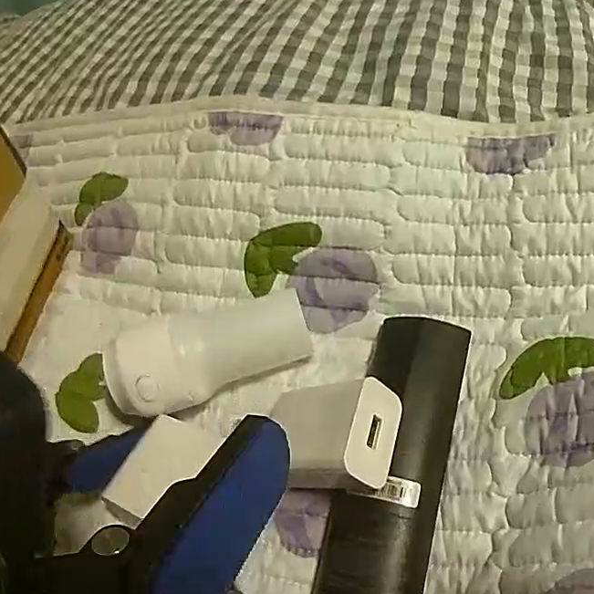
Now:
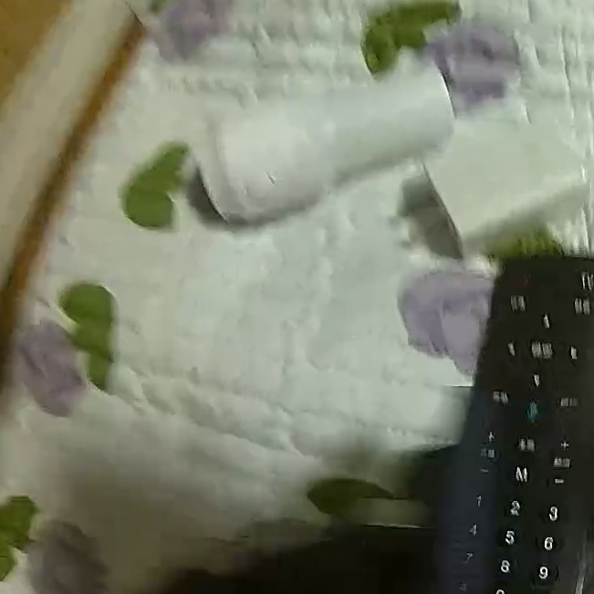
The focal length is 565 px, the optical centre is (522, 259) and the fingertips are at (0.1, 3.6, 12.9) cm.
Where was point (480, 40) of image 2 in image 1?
[341, 259]
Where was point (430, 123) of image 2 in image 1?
[289, 345]
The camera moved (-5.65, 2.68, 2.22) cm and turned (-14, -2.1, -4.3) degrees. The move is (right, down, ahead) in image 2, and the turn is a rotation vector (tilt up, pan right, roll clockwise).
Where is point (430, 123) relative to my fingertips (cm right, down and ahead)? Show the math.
In image 1: (289, 345)
Lens distortion: too large to triangulate
Depth ≈ 21.3 cm
Right of the camera ≈ -3.6 cm
Down from the camera ≈ -5.3 cm
From the fingertips = (right, down, depth) - fingertips = (-3.6, -5.3, 21.3) - (0.1, 3.6, 12.9) = (-3.7, -8.9, 8.4) cm
Between the fingers? no
